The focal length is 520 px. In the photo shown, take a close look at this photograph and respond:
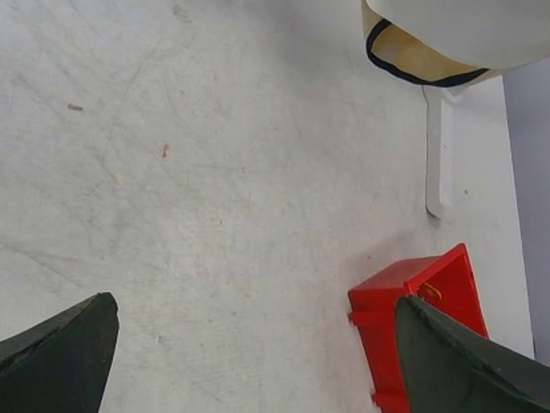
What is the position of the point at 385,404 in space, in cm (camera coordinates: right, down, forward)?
(11.1, 19.7, 50.7)

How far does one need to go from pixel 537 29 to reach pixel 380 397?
35.8 centimetres

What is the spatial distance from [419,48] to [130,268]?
0.265 metres

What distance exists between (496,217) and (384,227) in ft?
0.935

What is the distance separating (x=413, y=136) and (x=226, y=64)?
288 millimetres

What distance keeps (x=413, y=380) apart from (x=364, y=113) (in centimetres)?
48.5

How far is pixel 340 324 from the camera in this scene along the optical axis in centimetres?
50.4

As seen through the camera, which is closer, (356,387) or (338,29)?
(356,387)

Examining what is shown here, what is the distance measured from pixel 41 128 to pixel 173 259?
127mm

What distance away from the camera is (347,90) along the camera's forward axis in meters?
0.567

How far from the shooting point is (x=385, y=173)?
594 mm

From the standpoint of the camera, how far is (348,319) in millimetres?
512

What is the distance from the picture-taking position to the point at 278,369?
1.448 feet

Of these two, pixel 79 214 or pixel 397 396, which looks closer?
pixel 79 214

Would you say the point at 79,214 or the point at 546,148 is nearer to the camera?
the point at 79,214

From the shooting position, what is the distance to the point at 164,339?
37.3 cm

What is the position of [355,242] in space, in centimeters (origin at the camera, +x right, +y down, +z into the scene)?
(8.3, 3.7, 53.8)

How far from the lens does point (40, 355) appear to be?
98mm

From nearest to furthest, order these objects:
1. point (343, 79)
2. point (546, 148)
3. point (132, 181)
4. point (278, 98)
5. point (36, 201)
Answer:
point (36, 201), point (132, 181), point (278, 98), point (343, 79), point (546, 148)

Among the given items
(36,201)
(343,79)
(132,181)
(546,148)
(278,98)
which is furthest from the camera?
(546,148)

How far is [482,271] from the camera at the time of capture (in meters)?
0.722

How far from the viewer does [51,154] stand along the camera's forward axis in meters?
0.340

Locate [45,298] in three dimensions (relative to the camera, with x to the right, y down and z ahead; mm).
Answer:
(-144, 57, 323)
